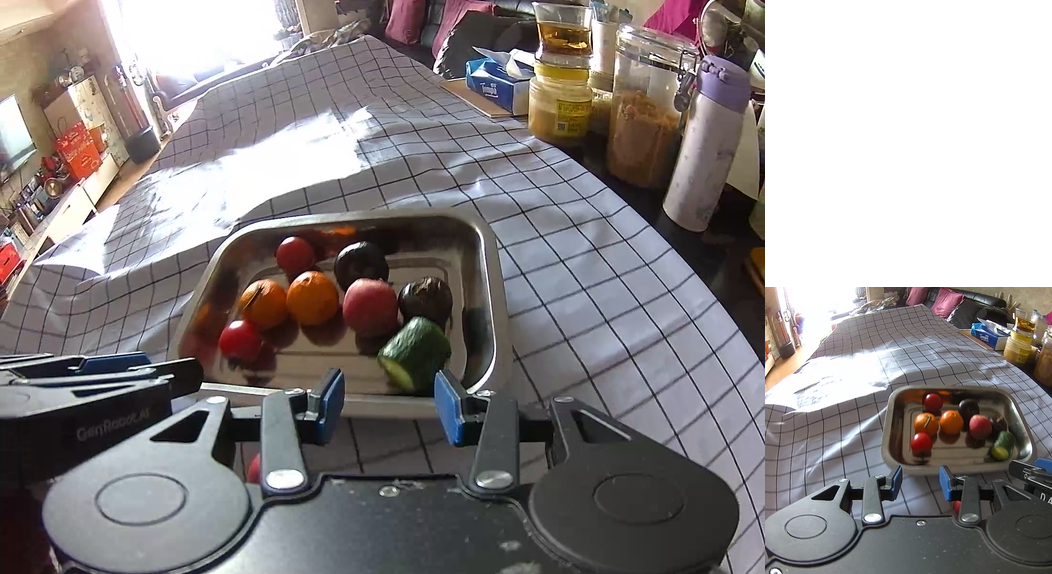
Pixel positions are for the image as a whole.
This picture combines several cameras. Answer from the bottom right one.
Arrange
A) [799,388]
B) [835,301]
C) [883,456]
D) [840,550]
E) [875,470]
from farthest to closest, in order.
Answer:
[835,301] > [799,388] > [875,470] > [883,456] > [840,550]

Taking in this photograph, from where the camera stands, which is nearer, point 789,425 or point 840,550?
point 840,550

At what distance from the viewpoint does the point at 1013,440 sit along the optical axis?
8.84 inches

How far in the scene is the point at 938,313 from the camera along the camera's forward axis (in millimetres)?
1778

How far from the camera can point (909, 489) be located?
0.742ft

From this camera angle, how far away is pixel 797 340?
2872mm

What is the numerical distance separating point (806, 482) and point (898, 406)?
0.218 m

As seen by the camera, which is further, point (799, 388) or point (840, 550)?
point (799, 388)

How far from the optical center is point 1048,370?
1.081 feet

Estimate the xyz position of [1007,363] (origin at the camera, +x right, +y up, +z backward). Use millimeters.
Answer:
(309, 216, -425)

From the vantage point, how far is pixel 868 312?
2.580 m

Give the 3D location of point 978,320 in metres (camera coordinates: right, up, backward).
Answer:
(0.382, 0.623, -0.717)

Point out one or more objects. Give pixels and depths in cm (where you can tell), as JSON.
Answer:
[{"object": "small red fruit", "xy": [957, 507]}, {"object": "blue tissue box", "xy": [989, 335], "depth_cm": 47.7}, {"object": "reddish apple", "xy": [980, 426], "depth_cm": 24.8}, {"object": "checked tablecloth", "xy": [854, 375], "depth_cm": 41.2}, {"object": "steel tray", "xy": [1024, 423], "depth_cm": 24.2}]

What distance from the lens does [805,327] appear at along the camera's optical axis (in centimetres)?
286.2

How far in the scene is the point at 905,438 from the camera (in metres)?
0.280

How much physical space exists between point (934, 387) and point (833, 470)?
9.43 inches

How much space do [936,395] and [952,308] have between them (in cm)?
199.6

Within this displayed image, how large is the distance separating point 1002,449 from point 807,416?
38.4 cm
